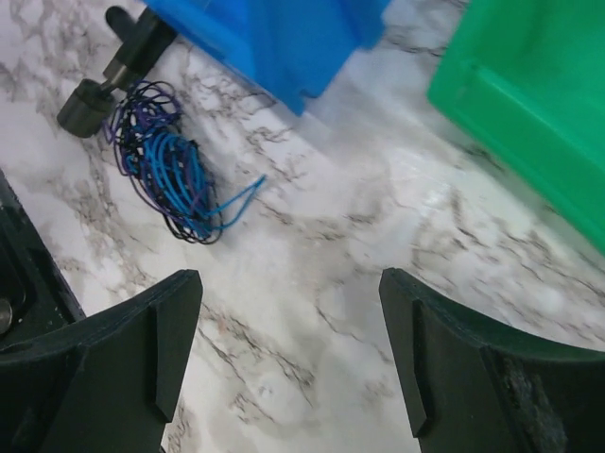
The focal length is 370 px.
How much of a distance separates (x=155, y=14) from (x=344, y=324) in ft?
0.847

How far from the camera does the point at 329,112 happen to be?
0.752 ft

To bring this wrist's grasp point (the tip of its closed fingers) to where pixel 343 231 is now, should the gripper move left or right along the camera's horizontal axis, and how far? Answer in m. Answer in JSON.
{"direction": "right", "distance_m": 0.028}

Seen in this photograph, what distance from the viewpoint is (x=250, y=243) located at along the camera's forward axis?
240 millimetres

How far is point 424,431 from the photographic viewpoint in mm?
100

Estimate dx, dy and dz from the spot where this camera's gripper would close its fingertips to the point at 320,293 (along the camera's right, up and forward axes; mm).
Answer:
(15, -19, 68)

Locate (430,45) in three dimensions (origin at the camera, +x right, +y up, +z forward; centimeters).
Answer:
(7.2, 10.4, 21.0)

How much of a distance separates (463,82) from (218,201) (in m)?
0.165

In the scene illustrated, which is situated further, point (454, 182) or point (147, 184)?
point (147, 184)

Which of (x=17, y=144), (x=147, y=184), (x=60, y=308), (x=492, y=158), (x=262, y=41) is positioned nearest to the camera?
(x=262, y=41)

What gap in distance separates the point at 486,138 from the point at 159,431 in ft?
0.548

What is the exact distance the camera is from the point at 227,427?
9.08 inches

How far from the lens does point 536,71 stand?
184 mm

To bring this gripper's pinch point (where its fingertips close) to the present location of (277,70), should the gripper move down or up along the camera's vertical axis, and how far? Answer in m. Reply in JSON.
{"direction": "up", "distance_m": 0.096}

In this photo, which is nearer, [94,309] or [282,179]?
[282,179]

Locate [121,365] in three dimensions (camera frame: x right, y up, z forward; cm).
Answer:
(-4.2, -3.2, 8.5)

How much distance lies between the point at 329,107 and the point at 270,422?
0.195 meters

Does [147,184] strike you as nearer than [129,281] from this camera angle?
Yes

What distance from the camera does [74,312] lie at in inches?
12.01

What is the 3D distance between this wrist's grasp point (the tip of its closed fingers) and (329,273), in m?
0.071

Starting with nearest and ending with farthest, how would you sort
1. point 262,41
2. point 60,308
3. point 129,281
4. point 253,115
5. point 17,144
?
1. point 262,41
2. point 253,115
3. point 129,281
4. point 60,308
5. point 17,144

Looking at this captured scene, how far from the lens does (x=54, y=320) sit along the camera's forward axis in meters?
0.308

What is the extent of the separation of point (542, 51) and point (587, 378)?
0.636ft

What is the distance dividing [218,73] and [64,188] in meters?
0.175

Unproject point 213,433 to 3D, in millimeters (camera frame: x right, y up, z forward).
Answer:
(-58, -131, 234)

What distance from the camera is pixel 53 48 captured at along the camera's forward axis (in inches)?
13.93

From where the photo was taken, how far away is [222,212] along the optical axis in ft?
0.825
